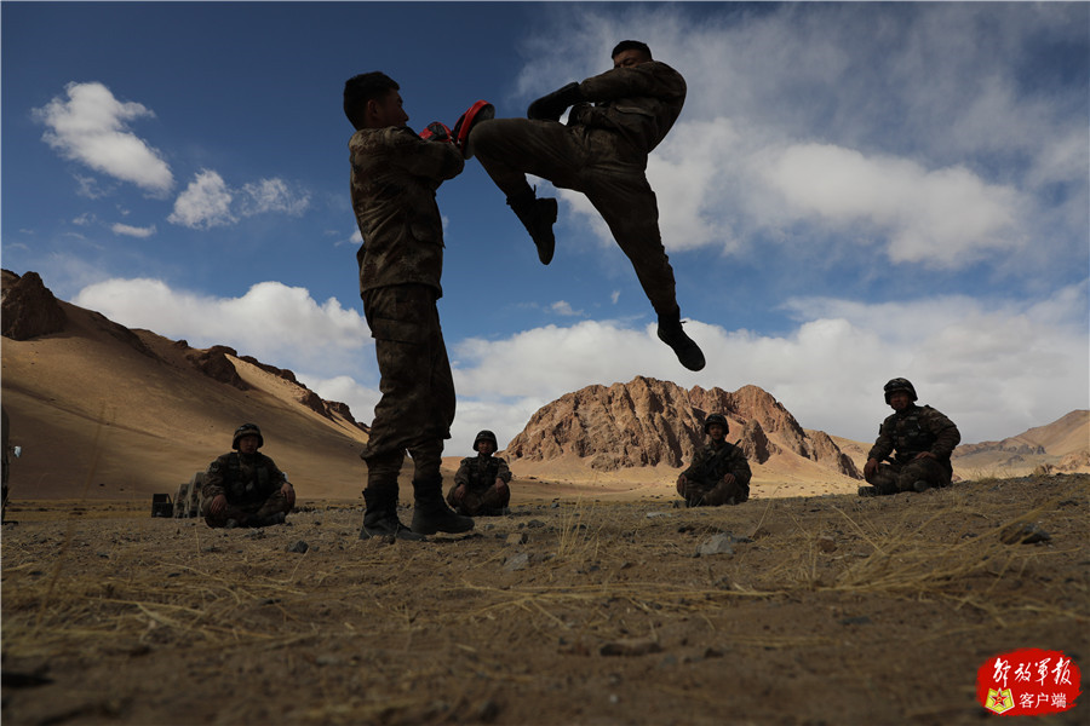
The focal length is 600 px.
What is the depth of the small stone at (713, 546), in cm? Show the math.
Opposite edges: (699, 545), (733, 544)
Physical size: about 16.2 cm
Size in the image = sqrt((733 - 699)^2 + (545 - 544)^2) = 34 px
Depth = focal length * physical size / size in the image = 600 * 16.2 / 34 = 285.9 cm
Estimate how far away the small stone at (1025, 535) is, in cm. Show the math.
Opposite edges: (999, 536), (1050, 535)
Physical size: about 20.5 cm
Size in the image = sqrt((1050 - 999)^2 + (536 - 535)^2) = 51 px
Depth = focal length * physical size / size in the image = 600 * 20.5 / 51 = 241.2 cm
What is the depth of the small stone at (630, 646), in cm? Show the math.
Opposite edges: (599, 649), (660, 645)
Physical size: about 15.5 cm
Size in the image = sqrt((660 - 599)^2 + (649 - 645)^2) = 61 px
Depth = focal length * physical size / size in the image = 600 * 15.5 / 61 = 152.5 cm
